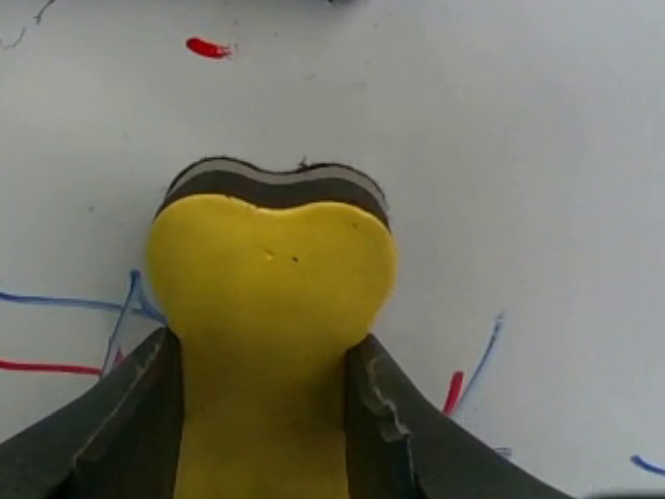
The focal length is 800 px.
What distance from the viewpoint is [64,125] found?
0.136 meters

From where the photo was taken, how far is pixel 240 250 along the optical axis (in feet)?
0.414

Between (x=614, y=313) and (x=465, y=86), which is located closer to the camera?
(x=465, y=86)

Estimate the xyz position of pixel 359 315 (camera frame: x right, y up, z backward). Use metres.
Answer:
(0.004, -0.011, -0.132)

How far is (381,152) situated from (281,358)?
0.039 metres

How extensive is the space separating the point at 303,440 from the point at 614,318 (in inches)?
2.51

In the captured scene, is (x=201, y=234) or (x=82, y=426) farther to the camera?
(x=201, y=234)

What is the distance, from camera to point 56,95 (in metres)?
0.134

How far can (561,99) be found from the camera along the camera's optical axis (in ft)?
0.440

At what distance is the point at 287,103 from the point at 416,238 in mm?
34

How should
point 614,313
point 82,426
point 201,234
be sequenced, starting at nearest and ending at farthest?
point 82,426 → point 201,234 → point 614,313

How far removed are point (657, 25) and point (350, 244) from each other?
59mm

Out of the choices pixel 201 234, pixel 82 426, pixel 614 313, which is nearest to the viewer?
pixel 82 426

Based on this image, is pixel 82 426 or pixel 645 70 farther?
pixel 645 70

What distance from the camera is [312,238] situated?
126 mm

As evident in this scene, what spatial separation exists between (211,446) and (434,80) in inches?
2.92

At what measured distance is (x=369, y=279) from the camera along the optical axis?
13.0 cm

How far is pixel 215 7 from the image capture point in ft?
0.415

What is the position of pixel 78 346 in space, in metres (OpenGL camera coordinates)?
(-0.051, -0.019, -0.157)

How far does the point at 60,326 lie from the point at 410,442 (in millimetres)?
88

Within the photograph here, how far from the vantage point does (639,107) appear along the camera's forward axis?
0.135 meters

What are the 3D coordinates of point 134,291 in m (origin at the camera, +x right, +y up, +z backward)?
(-0.038, -0.008, -0.152)

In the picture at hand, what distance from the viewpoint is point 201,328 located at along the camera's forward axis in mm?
132
